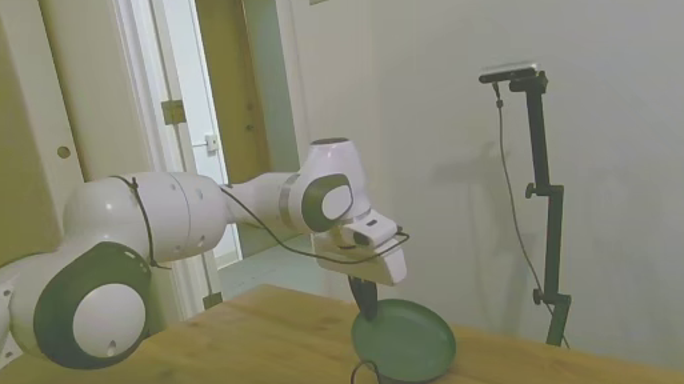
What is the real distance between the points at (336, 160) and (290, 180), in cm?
8.1
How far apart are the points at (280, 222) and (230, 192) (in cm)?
8.9
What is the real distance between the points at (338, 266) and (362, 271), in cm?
6.3
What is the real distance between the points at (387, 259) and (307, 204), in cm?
17.2
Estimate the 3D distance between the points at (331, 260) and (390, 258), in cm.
15.6
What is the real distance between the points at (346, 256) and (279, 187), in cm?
20.3
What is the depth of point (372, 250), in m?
0.862
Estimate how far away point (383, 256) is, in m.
0.854
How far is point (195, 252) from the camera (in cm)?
62.6
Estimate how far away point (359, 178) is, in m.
0.856
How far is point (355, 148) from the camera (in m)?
0.850
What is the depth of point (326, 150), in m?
0.822
